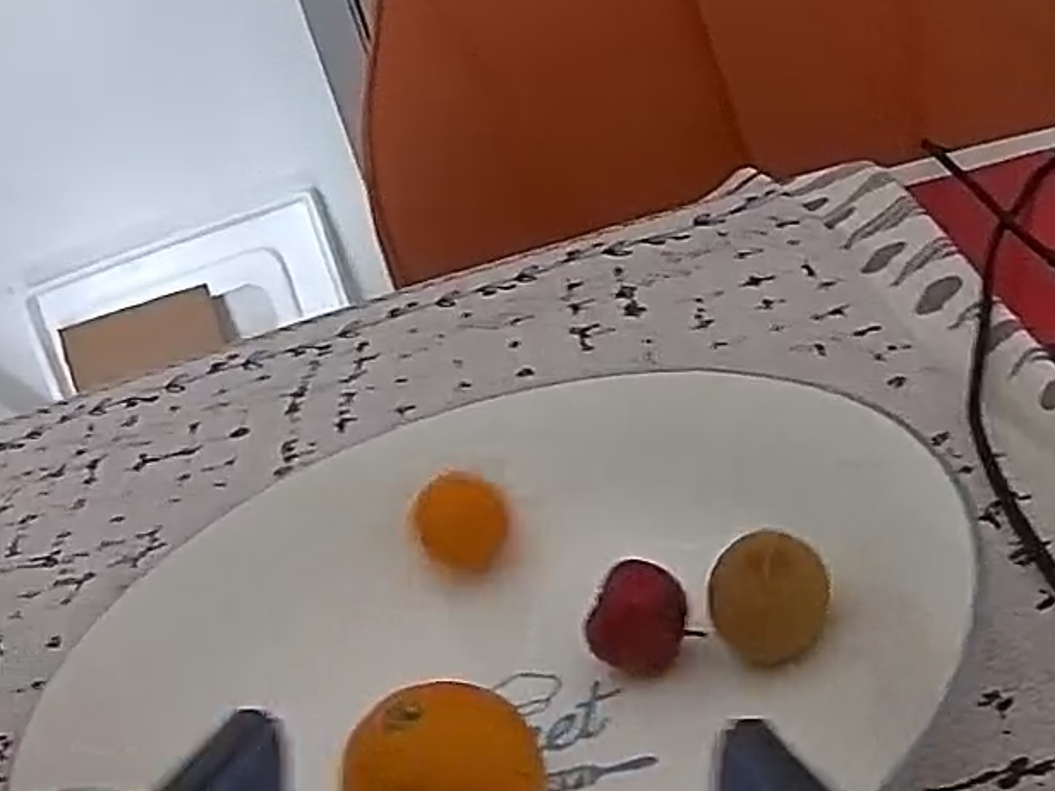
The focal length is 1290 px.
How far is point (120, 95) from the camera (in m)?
1.74
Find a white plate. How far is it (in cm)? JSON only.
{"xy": [870, 488], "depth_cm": 26.9}
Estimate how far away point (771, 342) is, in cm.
41.8
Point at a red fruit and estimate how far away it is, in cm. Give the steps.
Pixel: (639, 616)
Edges: (614, 670), (665, 569)
Size in pixels = √((665 - 614)² + (670 - 569)²) = 113 px
True size ≈ 2.5 cm
Distance from the camera = focal length × true size / size in pixels = 1290 × 2.5 / 113 = 28.5 cm
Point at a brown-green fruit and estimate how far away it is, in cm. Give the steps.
Pixel: (771, 594)
Edges: (723, 551), (818, 645)
Size in pixels = √((818 - 723)² + (645 - 551)²) = 134 px
True size ≈ 2.8 cm
Distance from the camera = focal length × true size / size in pixels = 1290 × 2.8 / 134 = 27.0 cm
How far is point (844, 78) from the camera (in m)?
0.80
